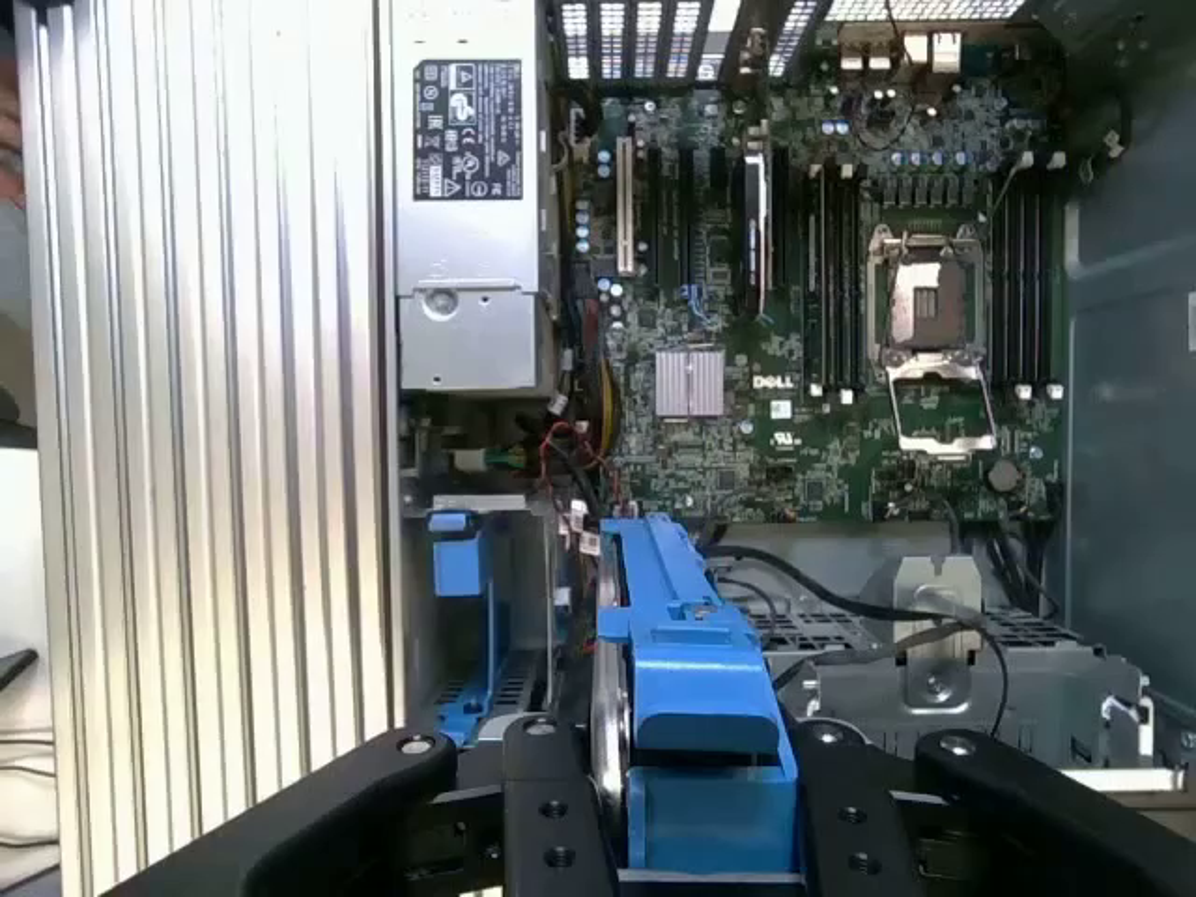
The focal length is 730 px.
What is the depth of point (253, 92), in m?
0.498
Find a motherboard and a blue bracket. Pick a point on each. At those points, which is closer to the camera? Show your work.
Motherboard: at (761, 238), depth ≈ 40.8 cm
Blue bracket: at (716, 811), depth ≈ 8.9 cm
Depths: 8.9 < 40.8
Answer: blue bracket
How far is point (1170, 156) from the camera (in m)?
0.390
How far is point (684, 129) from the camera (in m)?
0.477
